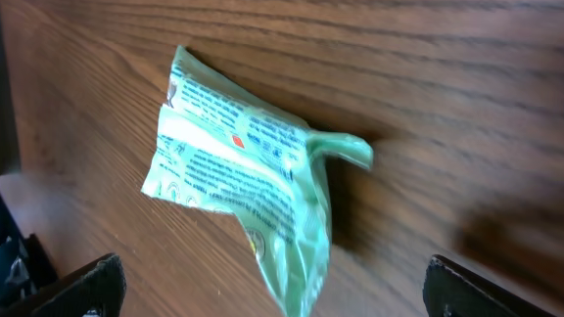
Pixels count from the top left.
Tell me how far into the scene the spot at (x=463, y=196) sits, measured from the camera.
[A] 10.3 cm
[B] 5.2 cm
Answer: [A] 10.3 cm
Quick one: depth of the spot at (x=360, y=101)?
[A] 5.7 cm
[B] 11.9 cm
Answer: [B] 11.9 cm
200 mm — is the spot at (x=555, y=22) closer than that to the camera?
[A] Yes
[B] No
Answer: [A] Yes
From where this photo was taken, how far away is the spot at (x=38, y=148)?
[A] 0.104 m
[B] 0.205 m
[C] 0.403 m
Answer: [C] 0.403 m
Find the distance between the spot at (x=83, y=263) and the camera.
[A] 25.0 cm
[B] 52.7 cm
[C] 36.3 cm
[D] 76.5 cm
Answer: [C] 36.3 cm
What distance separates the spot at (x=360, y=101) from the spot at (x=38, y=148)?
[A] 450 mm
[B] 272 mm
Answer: [A] 450 mm
